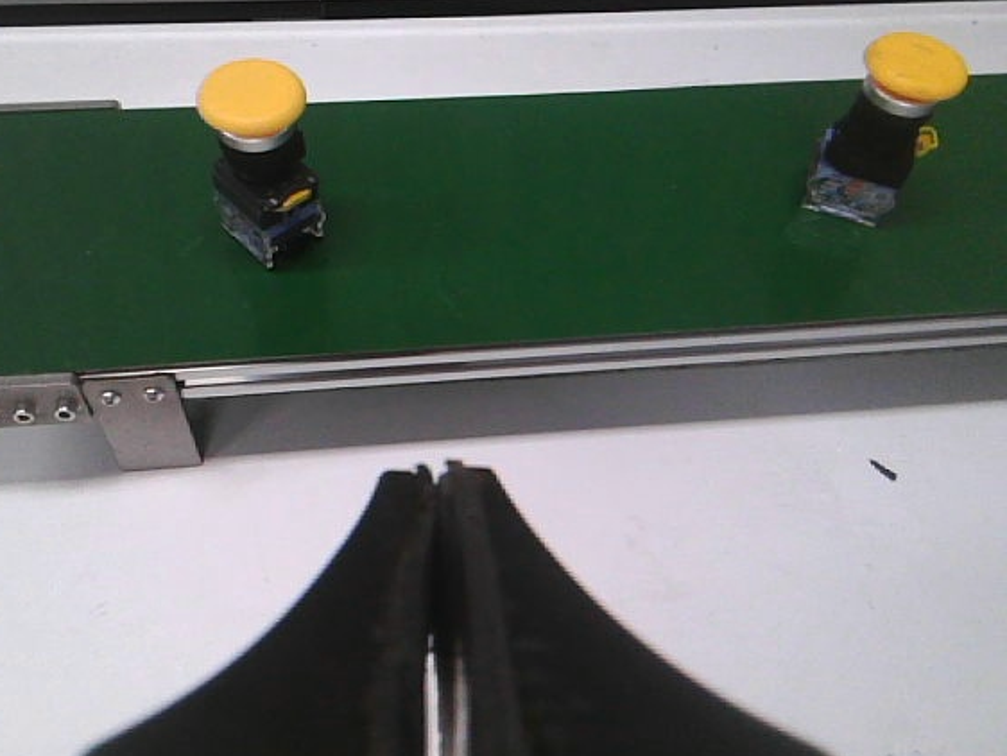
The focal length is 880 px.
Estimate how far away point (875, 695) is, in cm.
33.4
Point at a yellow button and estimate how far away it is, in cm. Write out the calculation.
Position in the image: (251, 97)
Edge pixels: (197, 98), (305, 98)
Size in pixels = 305 − 197 = 108 px
Real size ≈ 3.7 cm
Depth = focal length × real size / size in pixels = 880 × 3.7 / 108 = 30.1 cm
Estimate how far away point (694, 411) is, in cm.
40.9
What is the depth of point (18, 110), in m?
0.41
